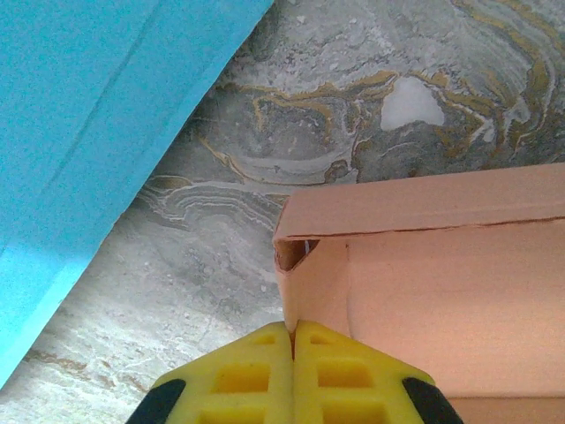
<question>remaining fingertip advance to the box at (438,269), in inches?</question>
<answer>1.3 in</answer>
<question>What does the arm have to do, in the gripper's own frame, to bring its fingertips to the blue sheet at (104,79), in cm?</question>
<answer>left: 5.9 cm, up: 6.3 cm and forward: 4.6 cm</answer>
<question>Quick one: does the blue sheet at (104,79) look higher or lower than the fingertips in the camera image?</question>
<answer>higher</answer>
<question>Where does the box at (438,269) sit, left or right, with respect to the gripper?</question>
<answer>right</answer>
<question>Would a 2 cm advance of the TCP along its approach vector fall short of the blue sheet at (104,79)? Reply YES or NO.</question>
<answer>YES</answer>
